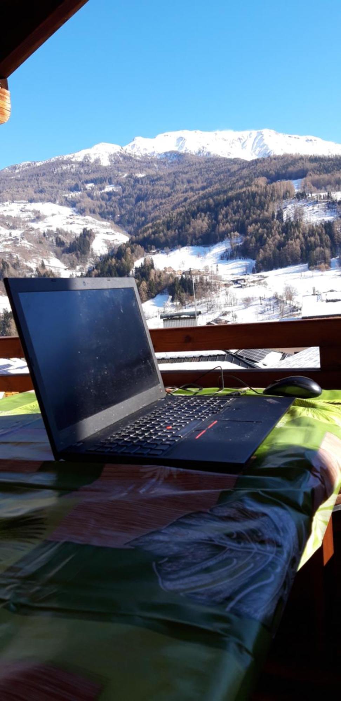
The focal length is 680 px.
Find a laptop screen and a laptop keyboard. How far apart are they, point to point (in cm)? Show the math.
Laptop screen: at (87, 349), depth ~ 92.7 cm
Laptop keyboard: at (161, 426), depth ~ 89.2 cm
Offset across the image ~ 14.3 cm
Depth offset = 92.7 - 89.2 = 3.5 cm
Total distance = sqrt(offset across the image**2 + depth offset**2) = sqrt(14.3**2 + 3.5**2) = 14.7 cm
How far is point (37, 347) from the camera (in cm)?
83.2
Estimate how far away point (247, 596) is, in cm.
53.4
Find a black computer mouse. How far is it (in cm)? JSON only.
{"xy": [294, 387], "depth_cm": 108.5}
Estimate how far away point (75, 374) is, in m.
0.884
